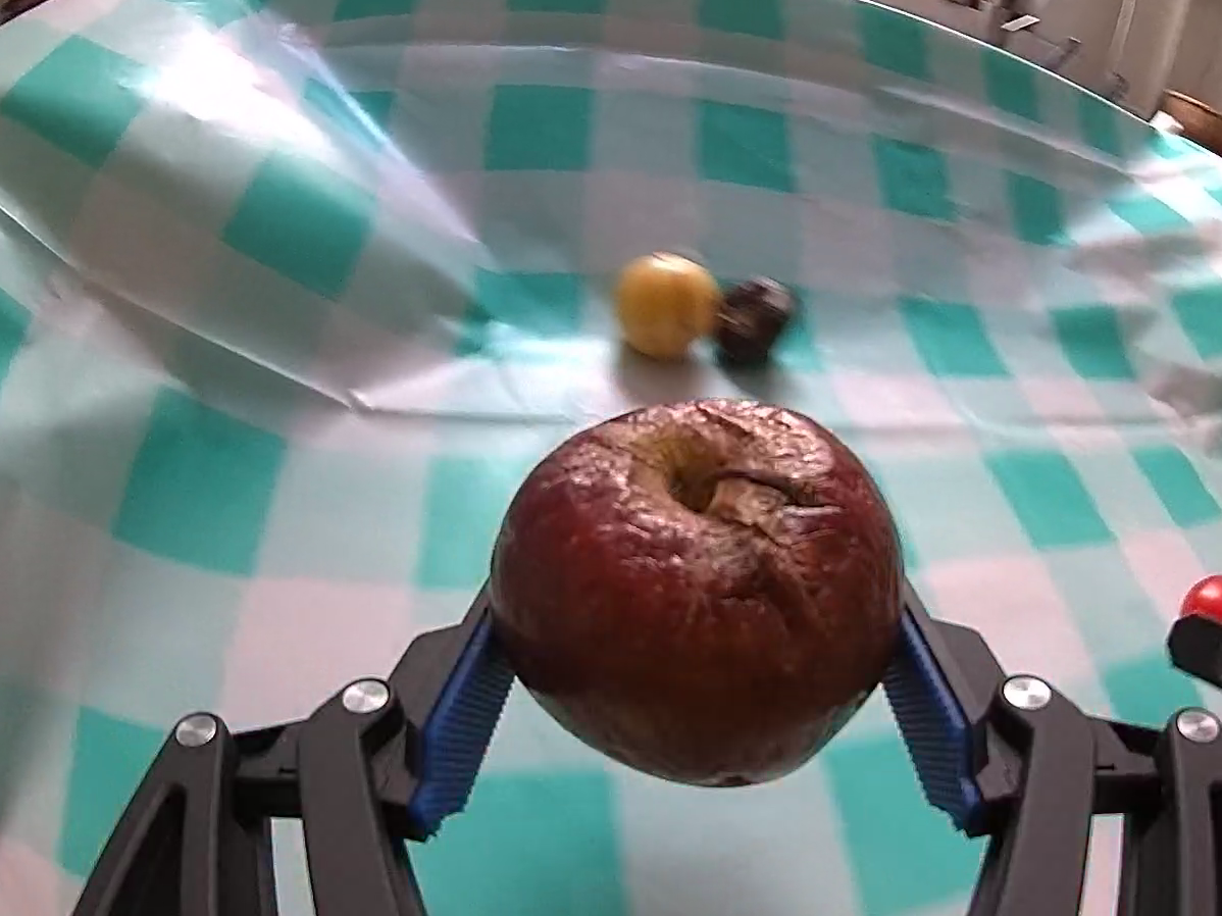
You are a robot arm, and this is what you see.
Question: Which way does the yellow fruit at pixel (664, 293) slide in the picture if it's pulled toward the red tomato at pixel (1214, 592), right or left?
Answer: right

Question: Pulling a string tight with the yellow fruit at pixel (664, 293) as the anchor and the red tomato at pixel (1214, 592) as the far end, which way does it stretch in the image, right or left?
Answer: right

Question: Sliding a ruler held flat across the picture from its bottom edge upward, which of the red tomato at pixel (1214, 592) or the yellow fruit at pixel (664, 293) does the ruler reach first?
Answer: the red tomato

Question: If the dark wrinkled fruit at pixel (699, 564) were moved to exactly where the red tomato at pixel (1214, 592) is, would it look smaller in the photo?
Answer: yes

